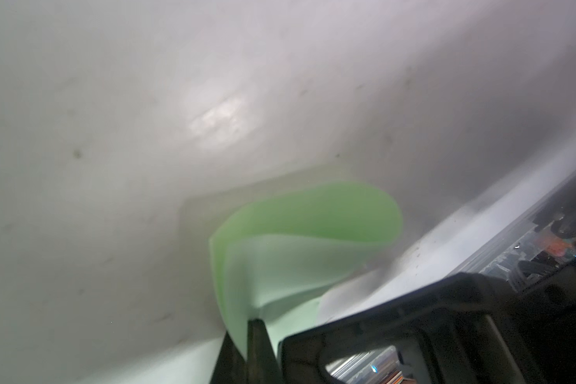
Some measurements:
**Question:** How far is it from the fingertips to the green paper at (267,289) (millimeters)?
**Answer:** 17 mm

